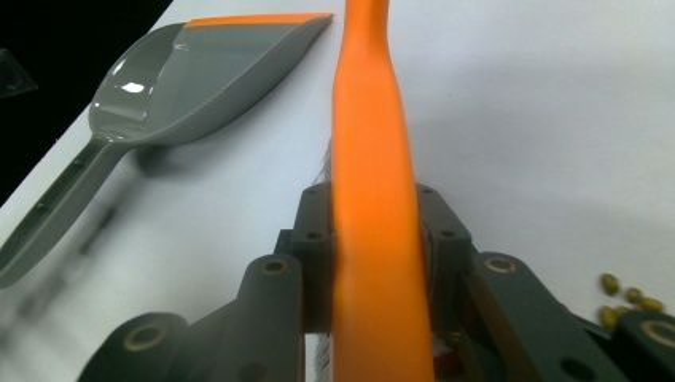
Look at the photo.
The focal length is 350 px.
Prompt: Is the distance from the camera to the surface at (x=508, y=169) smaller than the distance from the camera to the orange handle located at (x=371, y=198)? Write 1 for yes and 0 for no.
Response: 0

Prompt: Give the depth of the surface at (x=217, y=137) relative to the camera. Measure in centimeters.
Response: Depth: 23.3 centimeters.

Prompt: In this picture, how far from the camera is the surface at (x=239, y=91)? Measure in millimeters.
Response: Approximately 216 millimeters.

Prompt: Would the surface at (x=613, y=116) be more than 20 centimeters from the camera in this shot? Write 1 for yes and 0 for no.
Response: 0

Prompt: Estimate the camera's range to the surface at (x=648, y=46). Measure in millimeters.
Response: It's about 135 millimeters away.

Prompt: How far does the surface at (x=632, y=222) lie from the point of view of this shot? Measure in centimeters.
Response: It's 11.1 centimeters away.

